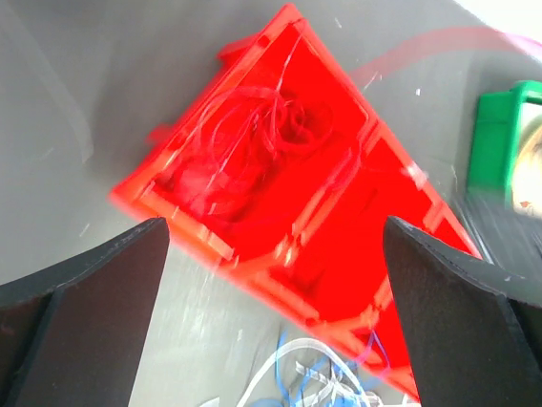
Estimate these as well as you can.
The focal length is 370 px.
how much left or right till im lined up with the green tray at <495, 146>
Give it in millimetres. No need to be exact. Answer: 278 millimeters right
if the hand moves 300 millimeters straight ahead, does it still fall short of the red tray at <279, 178>
True or false? Answer: False
how far forward must the claw go to be level with the green tray at <495, 146>
Give it in millimetres. No need to be exact. Answer: About 249 millimeters
